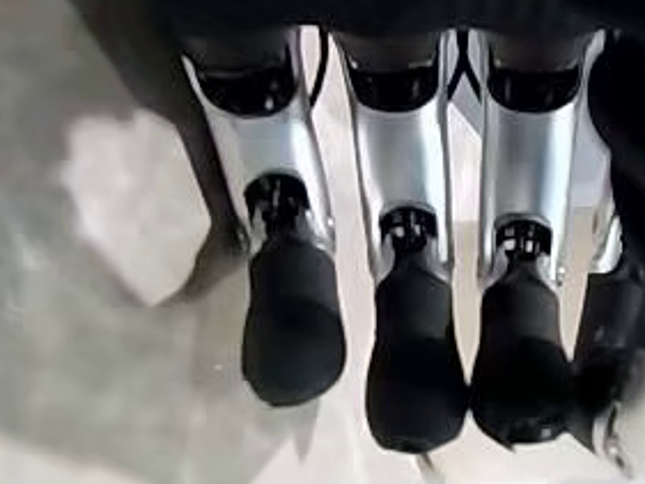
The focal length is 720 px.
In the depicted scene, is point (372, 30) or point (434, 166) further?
point (434, 166)

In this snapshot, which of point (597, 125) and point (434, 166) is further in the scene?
point (434, 166)

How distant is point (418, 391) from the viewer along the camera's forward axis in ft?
0.371

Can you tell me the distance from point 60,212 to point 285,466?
0.068 metres

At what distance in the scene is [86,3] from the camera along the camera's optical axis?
0.104 meters

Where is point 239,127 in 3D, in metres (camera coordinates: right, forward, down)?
(-0.012, 0.122, -0.018)

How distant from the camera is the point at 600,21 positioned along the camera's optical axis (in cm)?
6.3

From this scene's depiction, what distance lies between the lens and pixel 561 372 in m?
0.109

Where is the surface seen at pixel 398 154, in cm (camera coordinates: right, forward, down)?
(1.4, 13.7, -1.6)

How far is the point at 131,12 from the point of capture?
0.110 meters

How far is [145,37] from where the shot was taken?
113 millimetres

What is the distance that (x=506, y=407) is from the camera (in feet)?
0.355

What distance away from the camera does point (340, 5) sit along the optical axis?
0.272 ft

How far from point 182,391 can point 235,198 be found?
0.035 metres

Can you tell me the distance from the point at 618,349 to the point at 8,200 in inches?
3.18

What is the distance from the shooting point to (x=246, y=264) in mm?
133

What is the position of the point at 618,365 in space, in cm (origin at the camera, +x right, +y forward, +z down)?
(4.3, 9.8, 1.8)

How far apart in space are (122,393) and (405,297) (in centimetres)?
5.0

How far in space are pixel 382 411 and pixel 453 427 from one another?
12 millimetres
